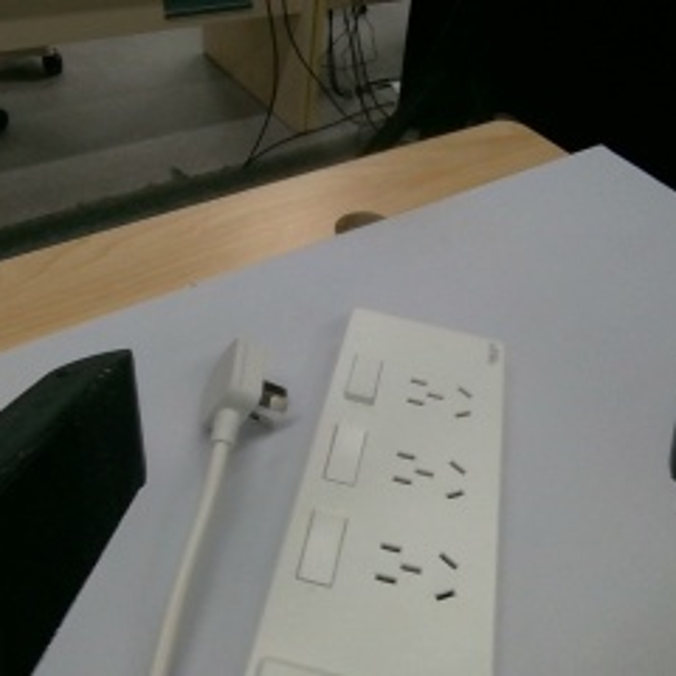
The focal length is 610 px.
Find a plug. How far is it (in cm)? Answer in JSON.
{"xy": [240, 395], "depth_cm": 27.5}
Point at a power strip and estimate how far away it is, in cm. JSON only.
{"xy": [381, 592], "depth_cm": 22.9}
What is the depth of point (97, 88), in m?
1.763
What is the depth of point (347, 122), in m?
1.784
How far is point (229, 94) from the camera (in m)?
1.830
